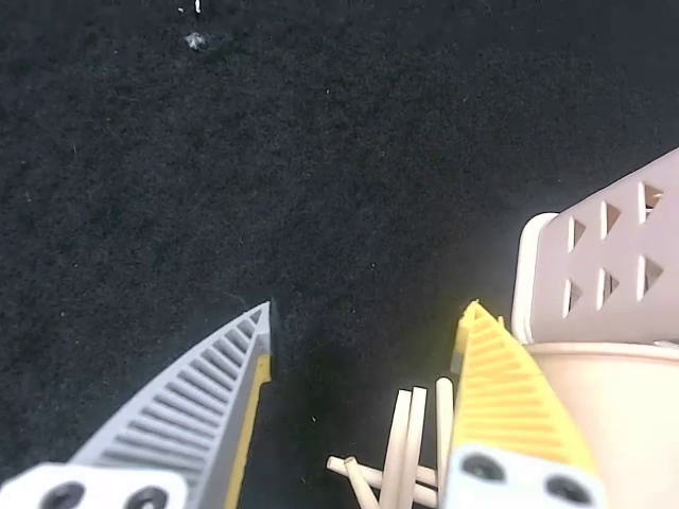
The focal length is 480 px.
Question: From where this photo was taken, how far away is the point at x=160, y=42?
Answer: 195 mm.

Question: am i right that the point at x=537, y=380 is further from camera than the point at x=606, y=199
Yes or no?
Answer: No.

Question: Give the depth of the point at x=333, y=391 relative to the camera.
Answer: 170 mm.

Question: Estimate the camera's range to the point at x=39, y=169.
Answer: 168 mm.

Question: If you measured straight from the point at x=333, y=391 to the point at x=460, y=410 with a ruler, what would you get?
Answer: 80 mm.

